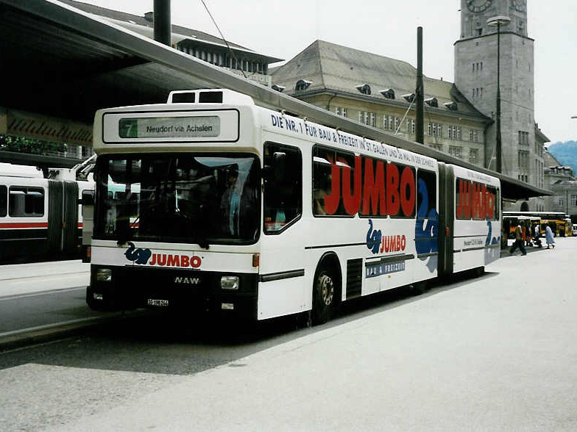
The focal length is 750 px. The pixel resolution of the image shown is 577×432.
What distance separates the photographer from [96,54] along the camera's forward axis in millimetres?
11046

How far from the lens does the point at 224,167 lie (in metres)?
8.70

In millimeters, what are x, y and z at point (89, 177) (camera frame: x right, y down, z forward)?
(-7290, -1415, 27454)

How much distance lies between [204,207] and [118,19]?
67.2 metres

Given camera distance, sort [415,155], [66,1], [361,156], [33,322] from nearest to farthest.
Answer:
[33,322], [361,156], [415,155], [66,1]

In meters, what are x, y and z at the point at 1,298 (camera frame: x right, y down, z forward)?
(-5.01, 1.44, 13.04)

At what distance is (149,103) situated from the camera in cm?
1598

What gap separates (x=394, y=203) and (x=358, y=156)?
199cm

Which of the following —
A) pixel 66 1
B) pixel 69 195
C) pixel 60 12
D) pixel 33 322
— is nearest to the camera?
pixel 60 12

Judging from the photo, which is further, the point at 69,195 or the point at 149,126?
the point at 69,195

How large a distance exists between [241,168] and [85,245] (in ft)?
8.46

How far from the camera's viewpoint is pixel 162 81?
13400 mm

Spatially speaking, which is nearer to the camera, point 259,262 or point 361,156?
point 259,262

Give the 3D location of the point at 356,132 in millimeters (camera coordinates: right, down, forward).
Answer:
(1555, -1908, 17233)

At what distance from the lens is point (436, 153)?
81.9ft

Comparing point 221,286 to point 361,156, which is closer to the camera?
point 221,286

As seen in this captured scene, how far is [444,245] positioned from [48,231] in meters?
13.6

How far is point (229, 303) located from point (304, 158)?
8.15 ft

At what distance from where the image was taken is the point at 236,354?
27.3ft

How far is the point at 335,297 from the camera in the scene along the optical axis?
11.1 metres

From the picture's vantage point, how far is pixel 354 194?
38.4 feet

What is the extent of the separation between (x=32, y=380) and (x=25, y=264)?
1724 cm

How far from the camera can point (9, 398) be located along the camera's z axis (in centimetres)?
619
